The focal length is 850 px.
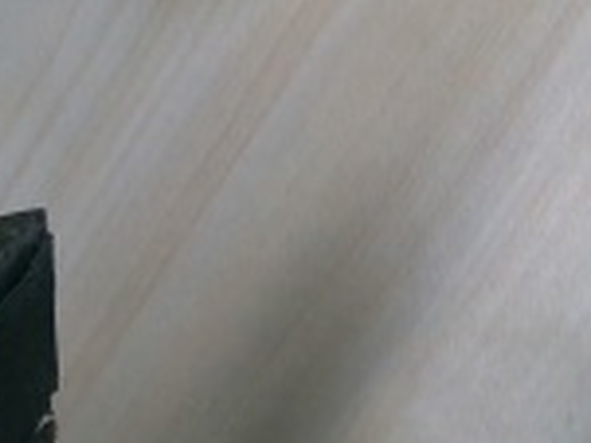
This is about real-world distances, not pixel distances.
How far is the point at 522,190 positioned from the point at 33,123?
91mm

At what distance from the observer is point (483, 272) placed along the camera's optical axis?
0.158m

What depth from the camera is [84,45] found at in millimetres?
155

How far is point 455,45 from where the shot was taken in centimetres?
16.0

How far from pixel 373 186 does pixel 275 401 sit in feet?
0.141

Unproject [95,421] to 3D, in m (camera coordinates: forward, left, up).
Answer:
(0.152, 0.036, -0.036)

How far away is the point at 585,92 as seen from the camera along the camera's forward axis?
16.1 centimetres

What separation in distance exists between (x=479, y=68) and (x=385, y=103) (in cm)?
1.9

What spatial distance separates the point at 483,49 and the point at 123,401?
0.305 feet

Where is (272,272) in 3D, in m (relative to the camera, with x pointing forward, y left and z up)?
(0.155, 0.004, -0.009)

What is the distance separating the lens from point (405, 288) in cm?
15.7

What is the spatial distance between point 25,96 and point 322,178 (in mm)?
57

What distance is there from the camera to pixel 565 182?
160mm

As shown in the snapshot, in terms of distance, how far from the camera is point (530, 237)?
0.522 feet

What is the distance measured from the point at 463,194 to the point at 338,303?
0.031m

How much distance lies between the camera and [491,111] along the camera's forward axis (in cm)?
16.0

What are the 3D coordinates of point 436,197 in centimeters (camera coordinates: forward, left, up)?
(15.8, -2.6, 0.4)

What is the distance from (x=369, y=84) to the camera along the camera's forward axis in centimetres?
15.9
